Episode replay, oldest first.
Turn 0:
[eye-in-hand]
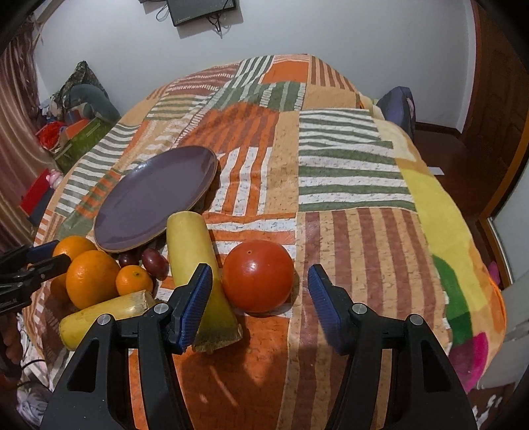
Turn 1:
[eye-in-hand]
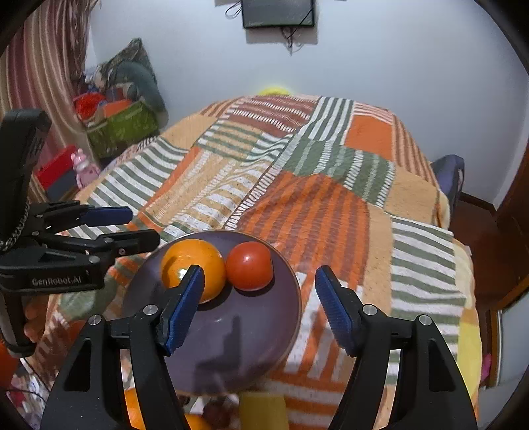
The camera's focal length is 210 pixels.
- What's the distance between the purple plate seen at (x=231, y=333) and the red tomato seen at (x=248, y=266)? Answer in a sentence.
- A straight line from the purple plate seen at (x=231, y=333) to the red tomato seen at (x=248, y=266) would be 6.8 centimeters long.
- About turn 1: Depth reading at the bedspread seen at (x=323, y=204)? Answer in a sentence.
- The distance from the camera to the bedspread seen at (x=323, y=204) is 29.5 centimeters.
